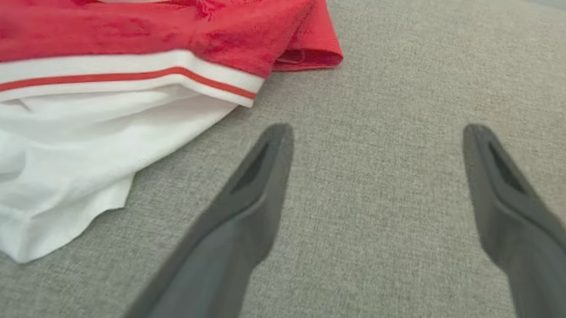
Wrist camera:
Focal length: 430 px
What's nearer the camera in this picture, point [350, 90] or point [341, 296]?
=> Going with point [341, 296].
Which would the camera see as farther away: point [250, 176] or point [230, 136]?
=> Point [230, 136] is further away.
Which is closer to where the photo was taken from, point [360, 282] or point [247, 215]?
=> Point [247, 215] is closer to the camera.
How far into the scene is point [143, 164], counting from the camera?
=> Somewhere near 20.3 centimeters.
Calculate the distance from point [143, 164] to point [247, 215].
=> I'd say 13.2 centimeters.
